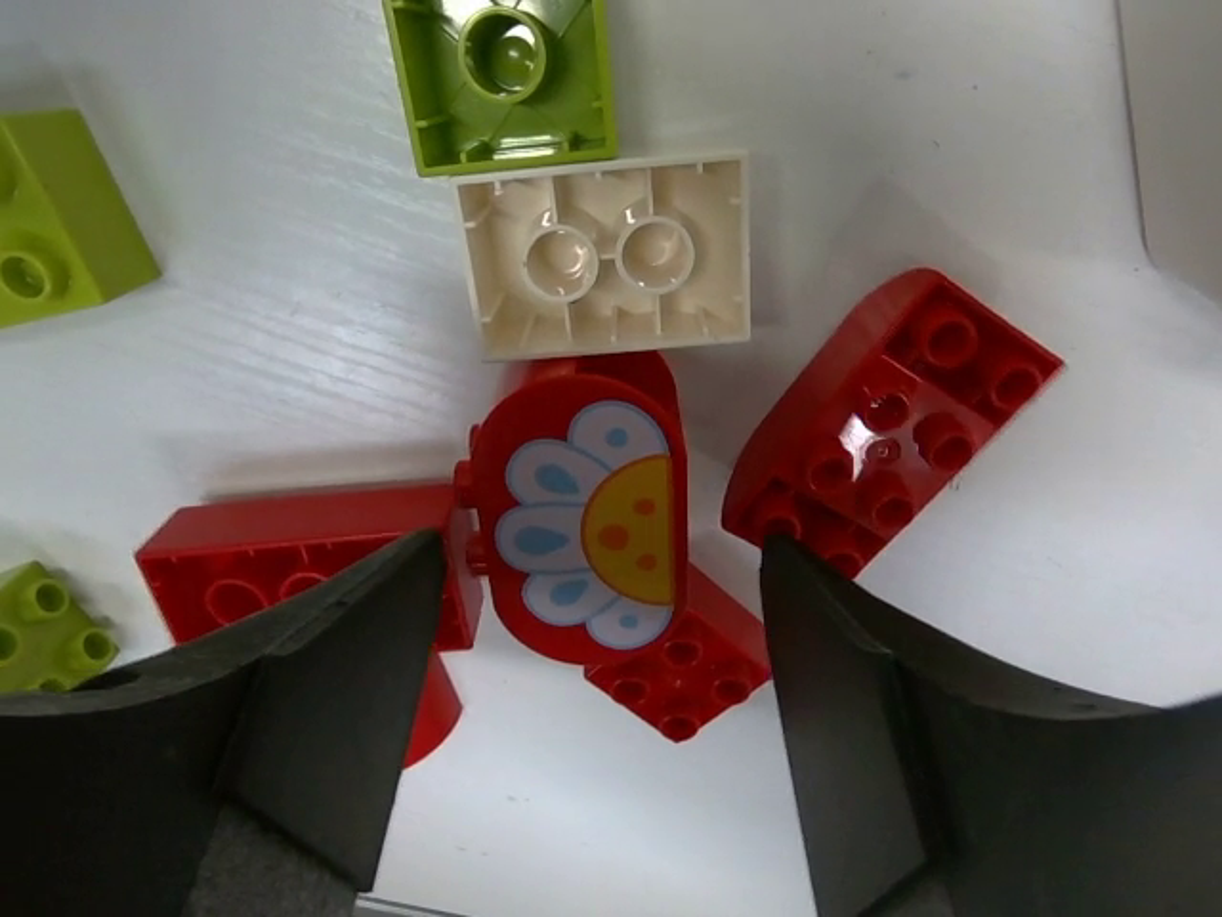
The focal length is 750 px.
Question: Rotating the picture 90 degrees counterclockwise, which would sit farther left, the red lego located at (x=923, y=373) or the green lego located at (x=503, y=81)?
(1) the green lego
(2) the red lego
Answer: 1

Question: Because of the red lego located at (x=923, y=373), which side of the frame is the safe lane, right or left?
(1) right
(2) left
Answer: 2

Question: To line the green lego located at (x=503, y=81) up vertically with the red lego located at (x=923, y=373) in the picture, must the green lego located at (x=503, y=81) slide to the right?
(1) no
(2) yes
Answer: 2

